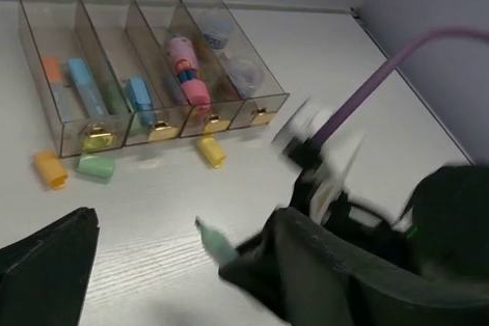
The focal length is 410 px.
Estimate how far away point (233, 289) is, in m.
0.445
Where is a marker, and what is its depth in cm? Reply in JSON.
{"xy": [82, 77], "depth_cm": 51.3}
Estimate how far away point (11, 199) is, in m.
0.417
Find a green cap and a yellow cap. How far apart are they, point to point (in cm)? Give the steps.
Green cap: at (98, 165), depth ≈ 45.5 cm
Yellow cap: at (52, 170), depth ≈ 43.1 cm
Gap across the image ≈ 4.3 cm
Depth gap = 45.5 - 43.1 = 2.4 cm
Total distance = sqrt(gap across the image^2 + depth gap^2) = sqrt(4.3^2 + 2.4^2) = 4.9 cm
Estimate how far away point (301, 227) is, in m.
0.119
